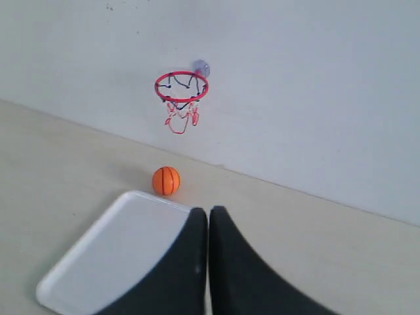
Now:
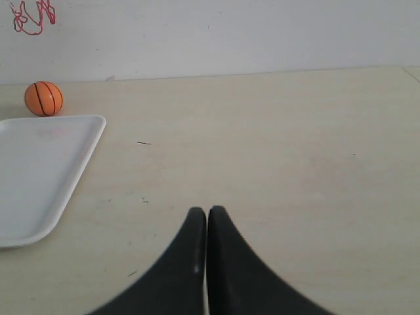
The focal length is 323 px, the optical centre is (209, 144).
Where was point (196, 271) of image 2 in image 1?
on the gripper
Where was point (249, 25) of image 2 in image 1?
[361, 169]
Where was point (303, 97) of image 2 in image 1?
[393, 262]
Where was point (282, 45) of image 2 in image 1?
[389, 196]
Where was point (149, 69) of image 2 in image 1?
[255, 169]
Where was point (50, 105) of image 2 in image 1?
[169, 188]
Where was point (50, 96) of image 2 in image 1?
[171, 181]
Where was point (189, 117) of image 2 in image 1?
[277, 244]
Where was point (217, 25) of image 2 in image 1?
[330, 160]
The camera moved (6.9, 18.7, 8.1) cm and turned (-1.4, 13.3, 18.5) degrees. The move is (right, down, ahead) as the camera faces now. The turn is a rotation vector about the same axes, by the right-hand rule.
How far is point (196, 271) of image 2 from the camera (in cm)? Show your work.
In image 1: it moves with the camera, so can't triangulate
Depth by eye ~ 7.6 cm
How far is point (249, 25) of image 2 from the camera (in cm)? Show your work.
In image 1: (361, 169)
Lens distortion: small
Without the rotation = (361, 169) rotated by (1.4, -13.3, -18.5) degrees = (277, 125)
Parallax in y = 125 - 25 = 100 px
Pixels from centre = 125 - 144 = -19 px
Depth = (focal length * move down - pixels from centre * move ahead) / parallax = (323 * 18.7 - (-19) * 8.1) / 100 = (6040.1 - (-153.9)) / 100 = 6194 / 100 = 61.9 cm
